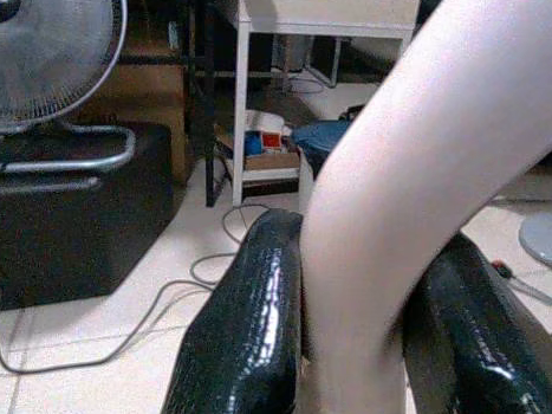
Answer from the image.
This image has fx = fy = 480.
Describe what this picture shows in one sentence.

Two glossy black gripper fingers are on either side of a pale, bent object, with a fan, a white-framed table and loose cables on a tiled floor behind.

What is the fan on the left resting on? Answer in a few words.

A large black box

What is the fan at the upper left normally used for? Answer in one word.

Cooling

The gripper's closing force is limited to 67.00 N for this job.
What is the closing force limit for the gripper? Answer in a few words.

67.00 N

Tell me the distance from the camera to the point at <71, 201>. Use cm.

96.7 cm

